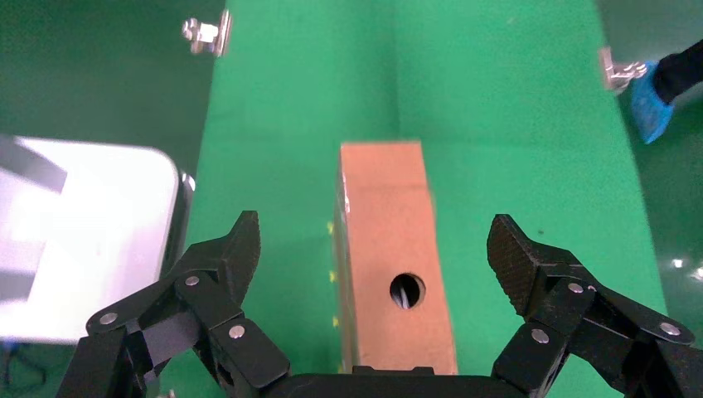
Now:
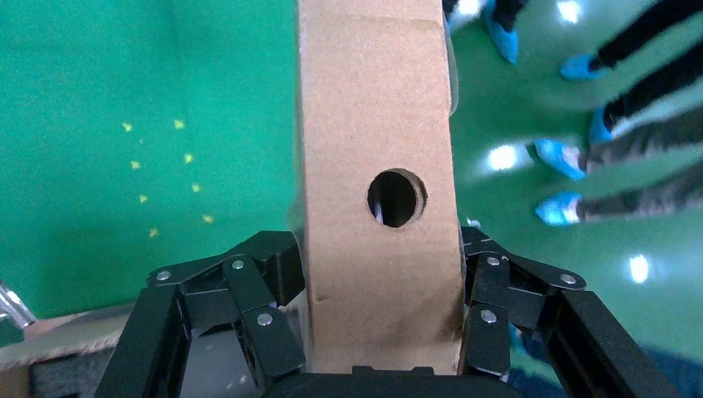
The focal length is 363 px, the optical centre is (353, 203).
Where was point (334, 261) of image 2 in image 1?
moved
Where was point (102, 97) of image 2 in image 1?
[311, 191]
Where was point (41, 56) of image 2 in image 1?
[263, 147]
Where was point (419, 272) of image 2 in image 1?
moved
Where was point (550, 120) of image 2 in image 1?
out of view
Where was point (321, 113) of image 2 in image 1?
moved
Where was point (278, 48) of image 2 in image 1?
[514, 141]
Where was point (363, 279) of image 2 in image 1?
moved
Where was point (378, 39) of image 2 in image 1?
moved
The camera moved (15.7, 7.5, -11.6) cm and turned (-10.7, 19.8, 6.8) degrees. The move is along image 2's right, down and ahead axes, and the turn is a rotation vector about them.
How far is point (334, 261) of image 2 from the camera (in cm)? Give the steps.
Same point in image 1: it moved, so can't triangulate
Depth by eye ~ 10.8 cm
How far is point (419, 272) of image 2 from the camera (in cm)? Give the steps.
Same point in image 1: it moved, so can't triangulate
Depth by eye ~ 11.2 cm
